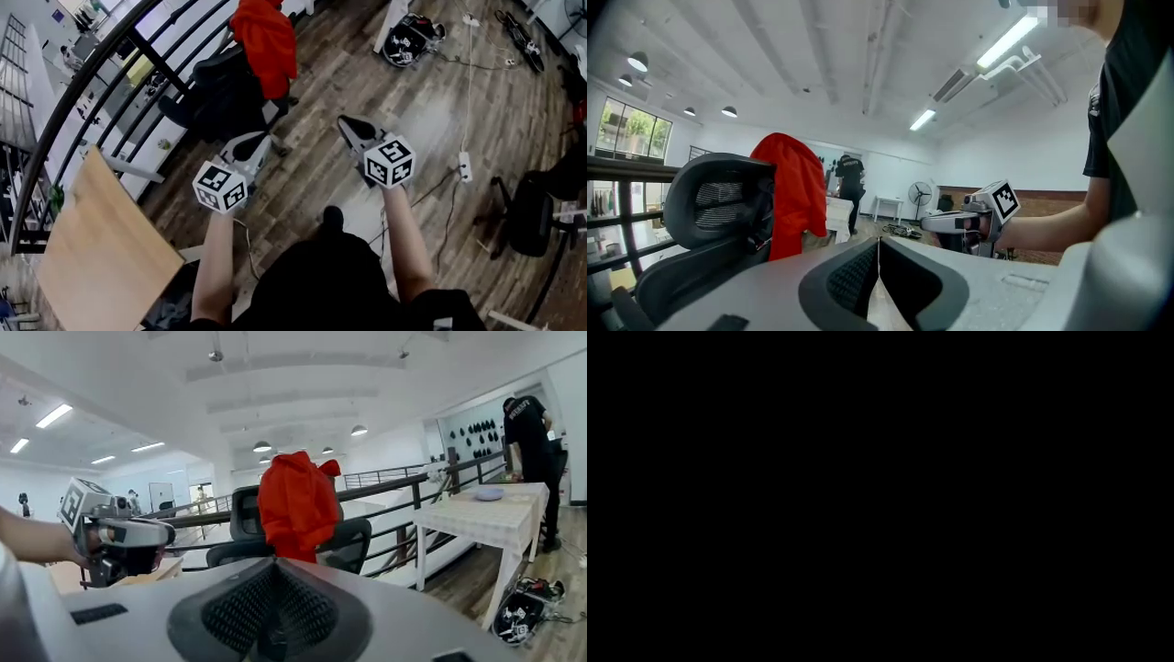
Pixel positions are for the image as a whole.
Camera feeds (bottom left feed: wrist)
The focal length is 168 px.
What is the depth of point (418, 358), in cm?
287.3
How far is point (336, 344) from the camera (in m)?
2.748
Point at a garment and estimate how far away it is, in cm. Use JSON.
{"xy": [297, 506], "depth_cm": 30.8}
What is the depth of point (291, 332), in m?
2.378
